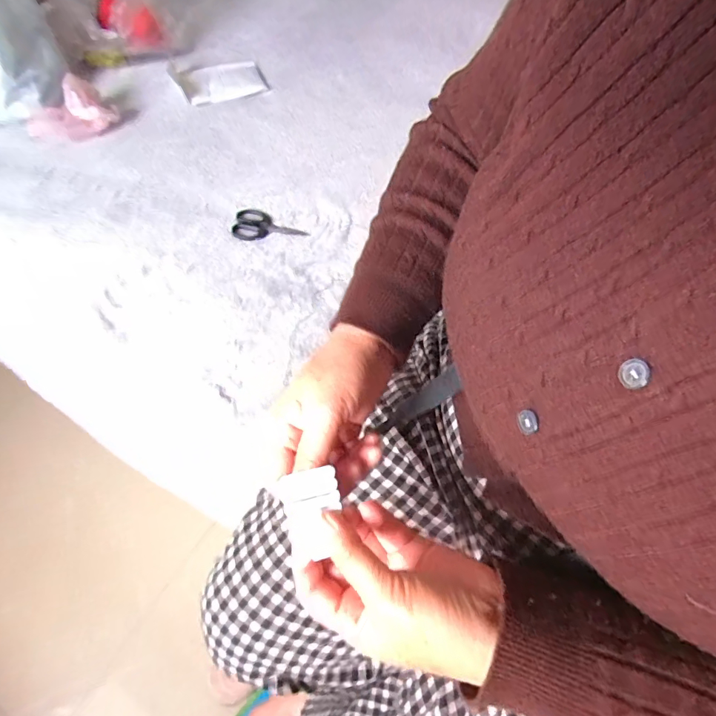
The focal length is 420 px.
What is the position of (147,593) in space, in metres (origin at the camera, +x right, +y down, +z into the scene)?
(-0.447, 0.499, 0.896)

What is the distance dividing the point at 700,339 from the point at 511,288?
0.259ft

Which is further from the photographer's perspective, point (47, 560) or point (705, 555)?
point (47, 560)

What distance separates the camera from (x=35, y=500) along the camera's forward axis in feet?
3.278

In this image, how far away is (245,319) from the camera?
0.575 m

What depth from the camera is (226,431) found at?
49.4 centimetres

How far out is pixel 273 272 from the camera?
2.051 ft

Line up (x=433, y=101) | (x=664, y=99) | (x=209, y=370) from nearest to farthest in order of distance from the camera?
1. (x=664, y=99)
2. (x=433, y=101)
3. (x=209, y=370)

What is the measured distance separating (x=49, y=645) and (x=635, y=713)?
105.6cm

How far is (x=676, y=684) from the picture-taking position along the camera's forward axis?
19.9 cm

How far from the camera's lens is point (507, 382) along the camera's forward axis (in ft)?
0.721

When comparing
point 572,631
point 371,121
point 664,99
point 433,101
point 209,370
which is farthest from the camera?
point 371,121

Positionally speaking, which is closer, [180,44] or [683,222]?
[683,222]

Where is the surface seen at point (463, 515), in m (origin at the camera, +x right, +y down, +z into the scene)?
(0.084, 0.125, 0.336)

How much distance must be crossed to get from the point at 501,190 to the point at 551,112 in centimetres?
3.8

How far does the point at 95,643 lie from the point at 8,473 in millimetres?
471

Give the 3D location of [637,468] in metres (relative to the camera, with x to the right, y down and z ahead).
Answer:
(0.115, 0.045, 0.174)

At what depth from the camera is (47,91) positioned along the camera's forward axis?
754mm

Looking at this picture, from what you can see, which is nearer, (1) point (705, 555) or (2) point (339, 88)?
(1) point (705, 555)

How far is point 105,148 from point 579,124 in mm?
813

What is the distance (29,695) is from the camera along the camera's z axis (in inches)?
30.99

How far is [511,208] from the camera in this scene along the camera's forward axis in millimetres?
204
